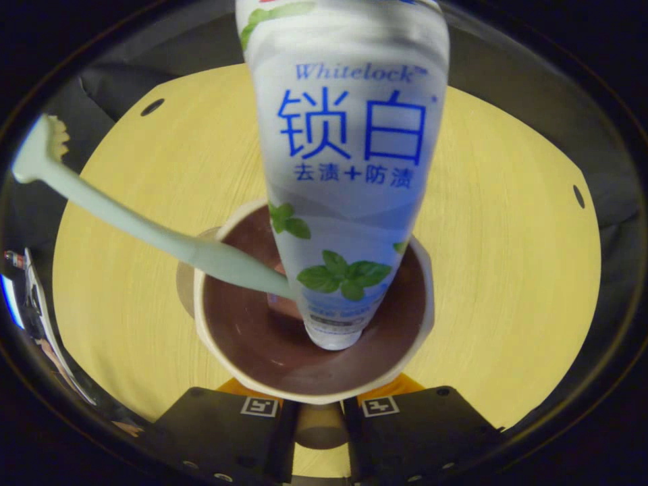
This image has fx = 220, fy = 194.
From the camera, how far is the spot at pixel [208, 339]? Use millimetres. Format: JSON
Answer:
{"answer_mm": 68}
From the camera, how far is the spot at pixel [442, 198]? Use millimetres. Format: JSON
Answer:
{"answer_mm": 169}
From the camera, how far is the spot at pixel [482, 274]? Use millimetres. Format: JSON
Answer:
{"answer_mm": 161}
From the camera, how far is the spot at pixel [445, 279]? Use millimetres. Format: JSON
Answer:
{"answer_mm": 159}
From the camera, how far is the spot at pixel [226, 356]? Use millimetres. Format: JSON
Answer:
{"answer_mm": 69}
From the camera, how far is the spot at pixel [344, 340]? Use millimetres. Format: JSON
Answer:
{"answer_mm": 91}
